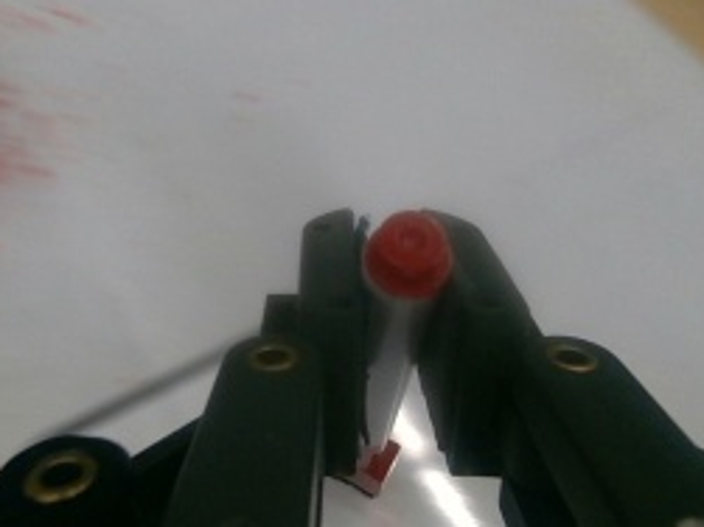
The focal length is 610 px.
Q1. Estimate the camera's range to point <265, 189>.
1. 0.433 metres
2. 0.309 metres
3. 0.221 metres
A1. 3.

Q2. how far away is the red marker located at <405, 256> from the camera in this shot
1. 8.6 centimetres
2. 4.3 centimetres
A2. 1.

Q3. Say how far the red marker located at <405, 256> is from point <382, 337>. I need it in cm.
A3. 1.5 centimetres

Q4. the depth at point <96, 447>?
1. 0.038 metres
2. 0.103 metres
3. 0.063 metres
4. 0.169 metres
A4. 3.

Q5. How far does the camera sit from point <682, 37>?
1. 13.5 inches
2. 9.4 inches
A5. 1.

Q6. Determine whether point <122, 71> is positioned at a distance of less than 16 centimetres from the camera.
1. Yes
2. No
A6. 2.

